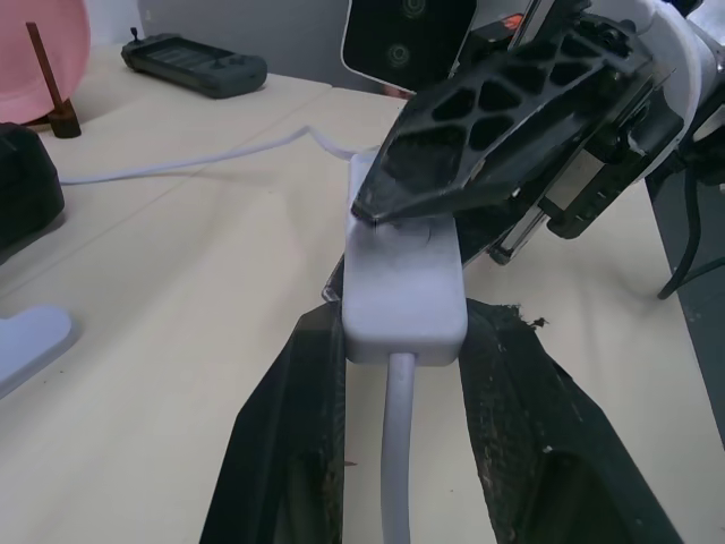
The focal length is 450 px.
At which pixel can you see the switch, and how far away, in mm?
[401, 283], 87 mm

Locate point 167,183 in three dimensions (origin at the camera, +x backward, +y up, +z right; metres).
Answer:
(-0.379, 0.078, -0.167)

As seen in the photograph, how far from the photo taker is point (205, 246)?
12.27 inches

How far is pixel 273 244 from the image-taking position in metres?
0.320

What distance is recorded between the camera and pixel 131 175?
385 mm

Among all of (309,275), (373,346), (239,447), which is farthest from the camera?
(309,275)

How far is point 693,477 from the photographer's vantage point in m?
0.204

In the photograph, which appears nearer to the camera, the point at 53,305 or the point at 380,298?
the point at 380,298

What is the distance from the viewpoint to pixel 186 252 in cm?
30.5

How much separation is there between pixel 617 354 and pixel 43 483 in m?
0.297

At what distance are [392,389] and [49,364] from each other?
0.215 m

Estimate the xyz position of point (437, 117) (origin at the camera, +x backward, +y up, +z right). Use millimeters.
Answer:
(-85, 30, 14)

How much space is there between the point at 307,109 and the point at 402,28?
46.1 centimetres

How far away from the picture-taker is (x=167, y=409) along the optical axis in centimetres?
21.1

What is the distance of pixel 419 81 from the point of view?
0.140 metres

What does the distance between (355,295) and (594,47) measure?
0.071m

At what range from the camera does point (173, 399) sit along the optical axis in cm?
21.5

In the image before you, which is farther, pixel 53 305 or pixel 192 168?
pixel 192 168
